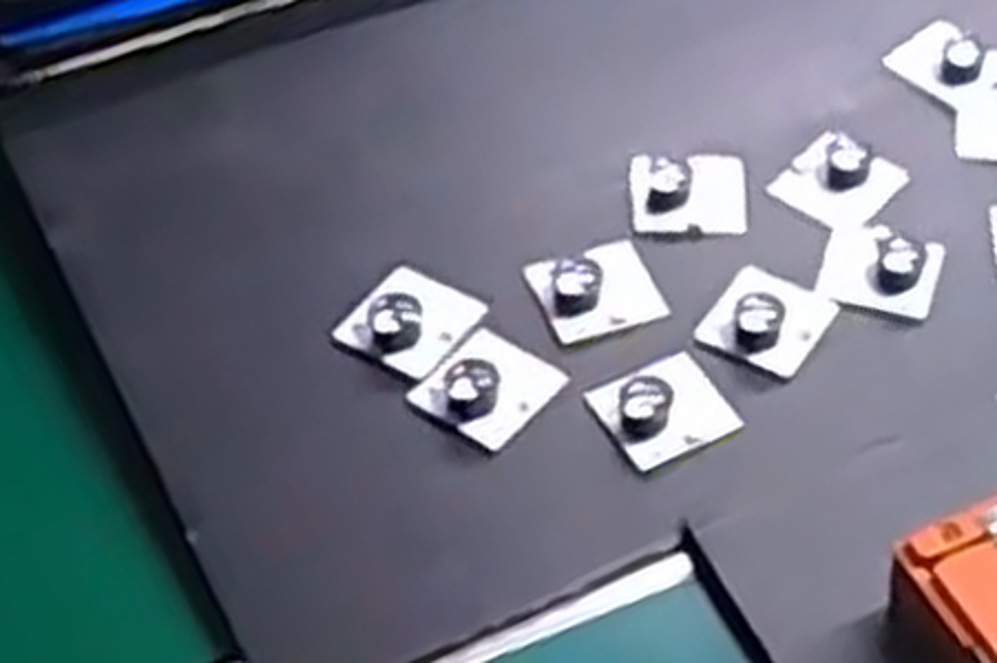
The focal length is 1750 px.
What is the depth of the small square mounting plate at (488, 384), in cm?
70.8
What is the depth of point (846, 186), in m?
0.79
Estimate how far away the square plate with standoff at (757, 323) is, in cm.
74.1
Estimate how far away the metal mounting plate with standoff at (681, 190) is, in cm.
78.1
